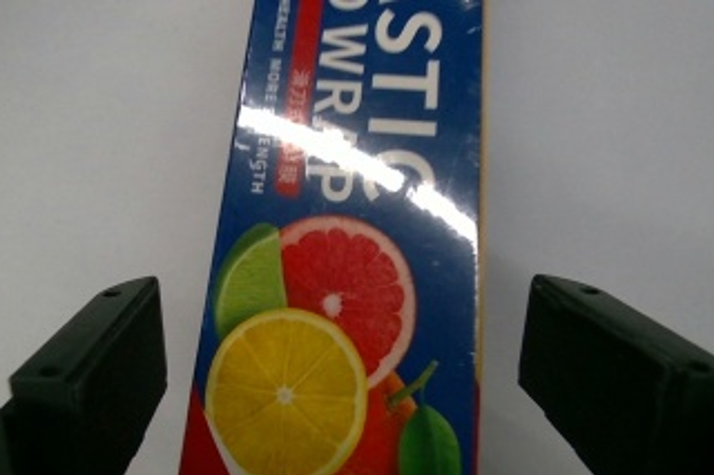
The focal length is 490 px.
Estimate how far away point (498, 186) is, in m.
0.152
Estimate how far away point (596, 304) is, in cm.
7.9
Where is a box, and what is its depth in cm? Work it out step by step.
Pixel: (331, 420)
Edges: (212, 264), (478, 271)
Span in pixels = √((478 - 212)² + (271 - 264)²) = 266 px
Real span ≈ 5.0 cm
Depth = focal length · real span / span in pixels = 490 · 5.0 / 266 = 9.2 cm
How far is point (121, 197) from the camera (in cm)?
15.7
